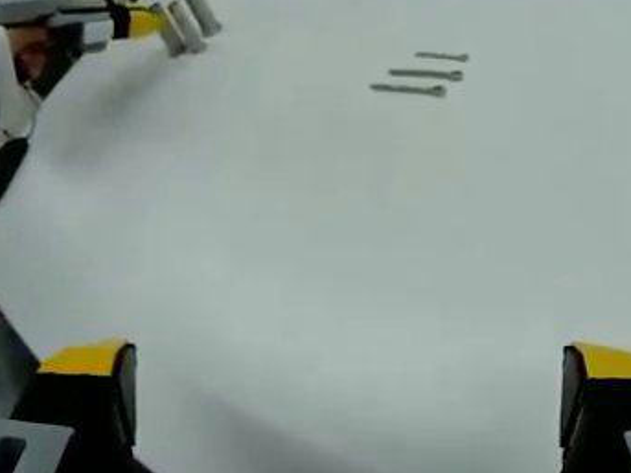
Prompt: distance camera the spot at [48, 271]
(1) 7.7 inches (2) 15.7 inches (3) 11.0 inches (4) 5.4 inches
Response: (3)

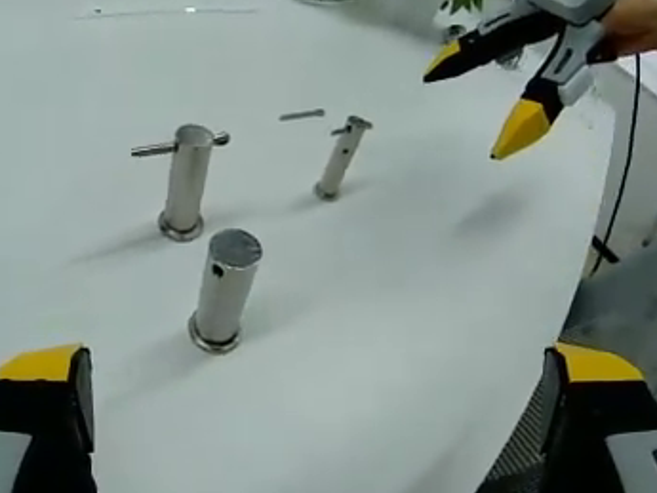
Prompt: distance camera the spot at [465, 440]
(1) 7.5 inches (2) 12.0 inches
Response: (1)

